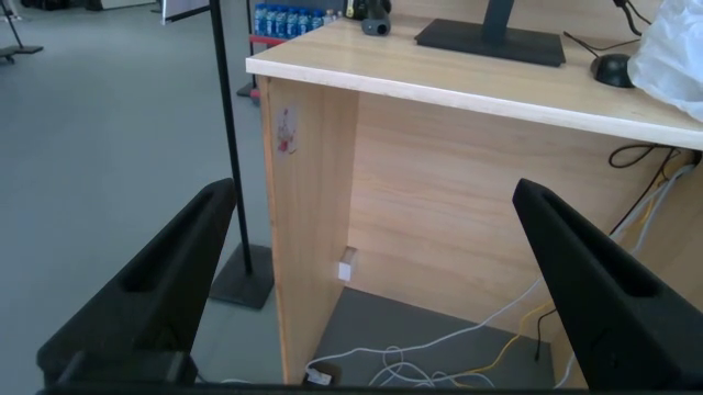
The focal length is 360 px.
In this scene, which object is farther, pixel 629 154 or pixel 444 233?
pixel 444 233

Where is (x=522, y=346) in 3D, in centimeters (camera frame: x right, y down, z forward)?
(55.2, 45.1, 113.4)

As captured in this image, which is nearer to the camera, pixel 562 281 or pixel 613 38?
pixel 562 281

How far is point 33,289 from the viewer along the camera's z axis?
1315mm

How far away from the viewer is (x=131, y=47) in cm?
315.1

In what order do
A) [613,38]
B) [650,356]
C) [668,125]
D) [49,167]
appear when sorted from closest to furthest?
[650,356] → [668,125] → [613,38] → [49,167]

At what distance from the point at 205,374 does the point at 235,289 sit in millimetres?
299

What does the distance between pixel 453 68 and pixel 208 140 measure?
6.244ft

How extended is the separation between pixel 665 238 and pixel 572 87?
0.54m

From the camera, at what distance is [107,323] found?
0.233 ft

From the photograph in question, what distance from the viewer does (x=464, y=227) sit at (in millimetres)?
1020

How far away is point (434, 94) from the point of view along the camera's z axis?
0.39 metres

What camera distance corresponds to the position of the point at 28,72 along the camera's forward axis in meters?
2.74

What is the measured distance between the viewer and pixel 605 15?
0.62 metres

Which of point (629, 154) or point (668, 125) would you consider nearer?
point (668, 125)

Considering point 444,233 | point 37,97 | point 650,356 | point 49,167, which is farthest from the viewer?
point 37,97

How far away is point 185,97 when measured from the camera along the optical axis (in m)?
2.47

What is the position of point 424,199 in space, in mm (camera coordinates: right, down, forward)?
(209, -18, 1002)

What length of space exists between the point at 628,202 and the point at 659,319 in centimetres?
97.9

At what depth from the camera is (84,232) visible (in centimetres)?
153.9

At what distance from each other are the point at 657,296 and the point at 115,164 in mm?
2279

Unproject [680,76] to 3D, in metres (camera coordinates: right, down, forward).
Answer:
(0.351, -0.139, 0.373)

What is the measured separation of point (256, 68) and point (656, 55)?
46.4cm
